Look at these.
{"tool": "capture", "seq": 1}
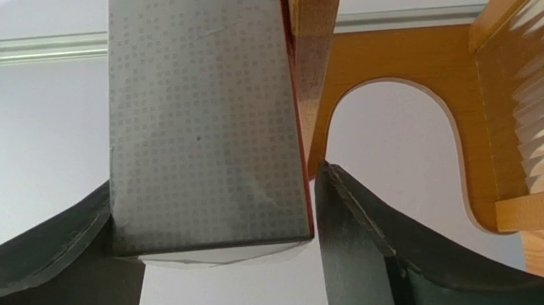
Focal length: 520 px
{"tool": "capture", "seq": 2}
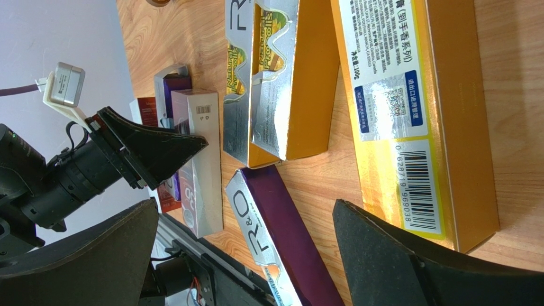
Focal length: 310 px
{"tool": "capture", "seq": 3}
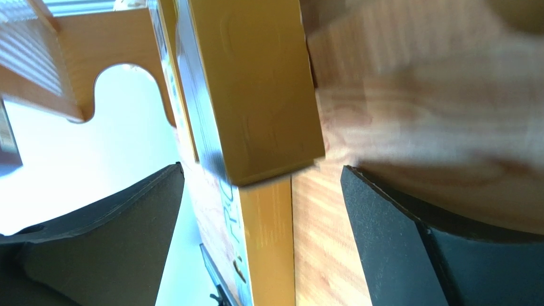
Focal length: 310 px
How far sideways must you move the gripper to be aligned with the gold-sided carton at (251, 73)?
Left by 0.5 centimetres.
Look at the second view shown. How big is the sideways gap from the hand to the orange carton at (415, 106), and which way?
Right by 7.5 centimetres.
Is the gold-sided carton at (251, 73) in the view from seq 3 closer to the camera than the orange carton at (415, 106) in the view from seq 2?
Yes.
